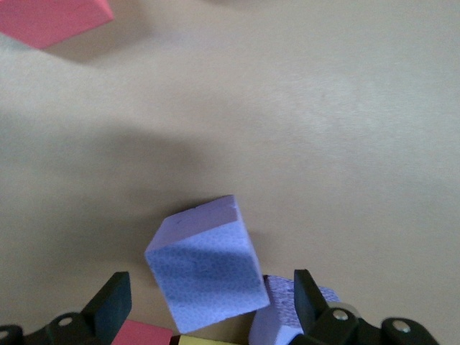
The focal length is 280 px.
Operator: To reach the purple block located at (203, 262), does the pink cube located at (39, 23) need to go left or right, judging by the image?
Robot: right
Operator: Image-space vertical direction of the purple block located at (203, 262) relative to the pink cube located at (39, 23): up or down?
Robot: down
